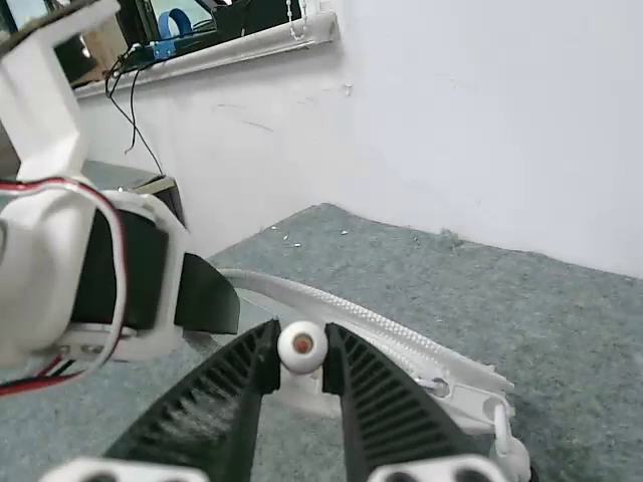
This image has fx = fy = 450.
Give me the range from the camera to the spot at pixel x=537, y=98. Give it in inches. 15.5
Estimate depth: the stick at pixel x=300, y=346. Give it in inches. 4.8
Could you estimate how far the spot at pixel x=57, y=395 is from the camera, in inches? 16.0
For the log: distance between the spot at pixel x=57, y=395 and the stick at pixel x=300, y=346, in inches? 15.2
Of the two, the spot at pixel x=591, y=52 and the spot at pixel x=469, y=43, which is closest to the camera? spot at pixel x=591, y=52
